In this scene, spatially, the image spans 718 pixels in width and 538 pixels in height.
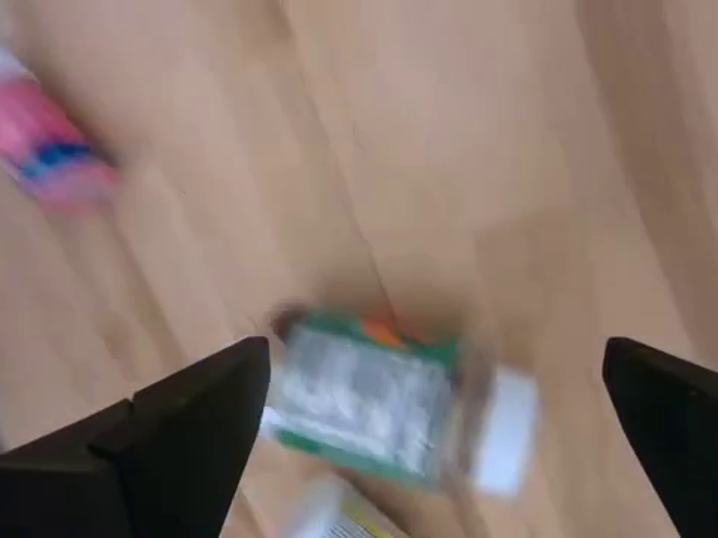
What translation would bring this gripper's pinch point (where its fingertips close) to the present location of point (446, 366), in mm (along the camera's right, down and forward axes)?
(14, 18, 72)

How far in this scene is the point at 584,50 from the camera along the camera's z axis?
0.578 ft

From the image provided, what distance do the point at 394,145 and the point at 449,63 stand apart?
0.040 meters

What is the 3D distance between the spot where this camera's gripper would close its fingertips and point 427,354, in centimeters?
7.6

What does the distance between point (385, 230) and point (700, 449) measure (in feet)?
0.536

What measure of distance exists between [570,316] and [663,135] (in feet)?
0.269

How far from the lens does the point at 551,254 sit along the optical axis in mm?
202

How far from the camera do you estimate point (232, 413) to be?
0.294 feet

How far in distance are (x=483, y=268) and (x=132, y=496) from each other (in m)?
0.176

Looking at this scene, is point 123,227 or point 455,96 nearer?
point 455,96

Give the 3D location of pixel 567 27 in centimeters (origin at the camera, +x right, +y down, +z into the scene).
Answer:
(7.9, -9.1, 17.6)

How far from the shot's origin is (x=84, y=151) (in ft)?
0.799

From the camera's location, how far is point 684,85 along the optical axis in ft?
0.553

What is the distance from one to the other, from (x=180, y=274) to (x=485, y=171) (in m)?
0.171

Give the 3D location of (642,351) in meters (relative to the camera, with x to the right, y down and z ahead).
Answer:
(0.056, 0.016, 0.092)

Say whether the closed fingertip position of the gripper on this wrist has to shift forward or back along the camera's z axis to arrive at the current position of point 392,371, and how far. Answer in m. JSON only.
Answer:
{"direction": "forward", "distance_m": 0.071}

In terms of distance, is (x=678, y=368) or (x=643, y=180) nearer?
(x=678, y=368)

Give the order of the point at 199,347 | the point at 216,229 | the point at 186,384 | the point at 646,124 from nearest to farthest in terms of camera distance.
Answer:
1. the point at 186,384
2. the point at 646,124
3. the point at 216,229
4. the point at 199,347

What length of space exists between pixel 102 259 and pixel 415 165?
19.0cm

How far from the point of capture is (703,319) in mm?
189

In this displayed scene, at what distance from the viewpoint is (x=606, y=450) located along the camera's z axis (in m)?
0.220

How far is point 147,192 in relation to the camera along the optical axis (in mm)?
262

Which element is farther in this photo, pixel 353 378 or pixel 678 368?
pixel 353 378

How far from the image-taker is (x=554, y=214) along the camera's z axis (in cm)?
19.7

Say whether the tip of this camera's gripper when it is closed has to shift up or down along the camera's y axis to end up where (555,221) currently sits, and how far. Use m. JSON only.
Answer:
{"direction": "up", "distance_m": 0.039}

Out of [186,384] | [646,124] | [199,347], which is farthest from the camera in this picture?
[199,347]

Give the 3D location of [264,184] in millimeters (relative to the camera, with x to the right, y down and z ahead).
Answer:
(-45, -41, 238)
